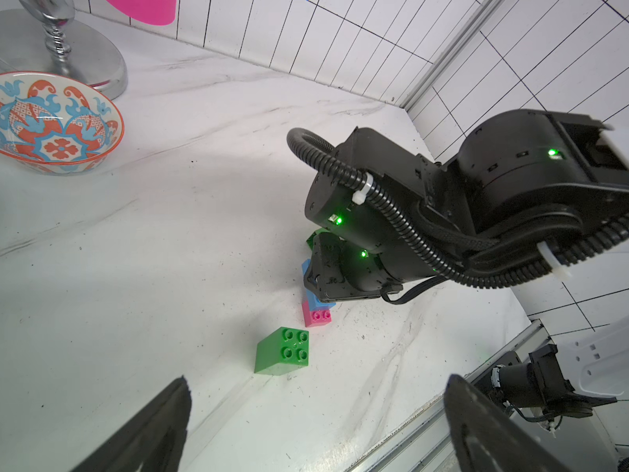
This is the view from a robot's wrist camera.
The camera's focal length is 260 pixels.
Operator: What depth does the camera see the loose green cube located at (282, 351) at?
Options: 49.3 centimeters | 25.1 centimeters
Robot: 25.1 centimeters
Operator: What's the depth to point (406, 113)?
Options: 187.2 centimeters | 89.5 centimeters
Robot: 89.5 centimeters
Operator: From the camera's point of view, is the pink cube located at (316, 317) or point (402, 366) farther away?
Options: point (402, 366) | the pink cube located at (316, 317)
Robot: point (402, 366)
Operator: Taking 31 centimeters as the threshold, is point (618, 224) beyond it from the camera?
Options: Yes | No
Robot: No
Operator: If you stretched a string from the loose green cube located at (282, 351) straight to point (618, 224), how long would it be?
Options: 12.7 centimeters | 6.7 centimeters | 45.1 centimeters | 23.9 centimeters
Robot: 23.9 centimeters
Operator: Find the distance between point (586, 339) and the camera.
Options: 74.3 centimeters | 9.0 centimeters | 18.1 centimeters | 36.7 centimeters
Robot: 36.7 centimeters
